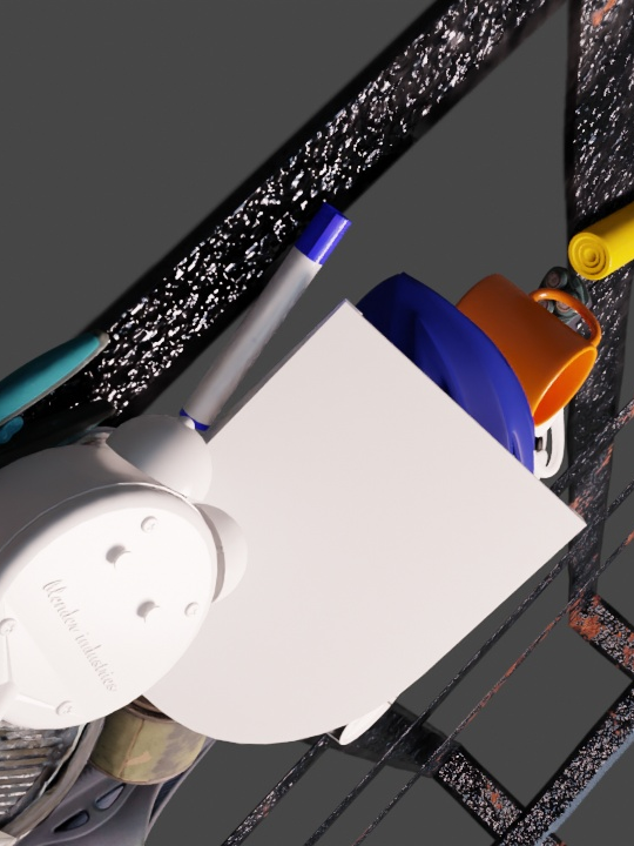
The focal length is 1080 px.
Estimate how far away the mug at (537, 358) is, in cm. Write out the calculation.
Edges: (487, 276), (570, 401)
Physical size ≈ 11.6 cm
Size in pixels = √((570 - 487)² + (401 - 276)²) = 150 px
Depth = focal length · physical size / size in pixels = 1080 · 11.6 / 150 = 83.5 cm
